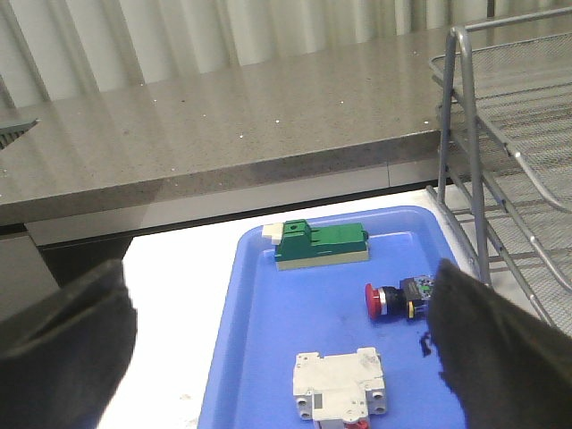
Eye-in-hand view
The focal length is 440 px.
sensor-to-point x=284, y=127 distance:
74.1 cm.
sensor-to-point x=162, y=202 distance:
68.4 cm.
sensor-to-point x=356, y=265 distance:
54.2 cm.
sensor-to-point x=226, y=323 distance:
46.3 cm.
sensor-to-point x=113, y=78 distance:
121.8 cm.
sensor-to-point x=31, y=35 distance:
116.9 cm.
